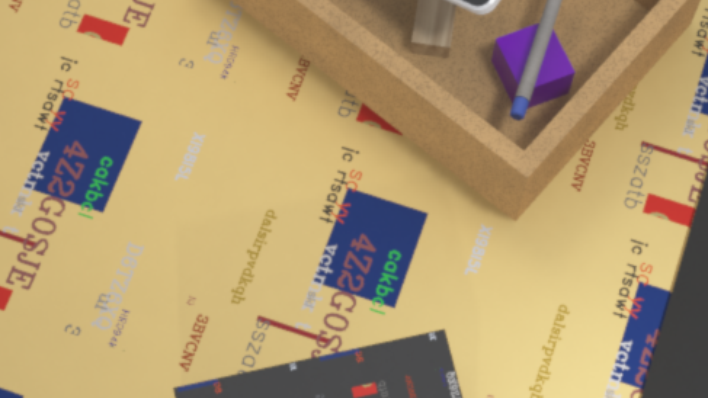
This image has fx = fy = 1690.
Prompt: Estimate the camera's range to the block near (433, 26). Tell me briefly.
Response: That's 46.0 in.

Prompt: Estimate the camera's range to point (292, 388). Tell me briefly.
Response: That's 40.1 in.

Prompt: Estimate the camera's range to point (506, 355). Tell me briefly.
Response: That's 43.3 in.

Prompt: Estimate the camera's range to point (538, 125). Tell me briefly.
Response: That's 45.7 in.

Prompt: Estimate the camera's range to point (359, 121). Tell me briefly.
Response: That's 45.8 in.

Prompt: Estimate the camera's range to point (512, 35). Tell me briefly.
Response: That's 45.3 in.

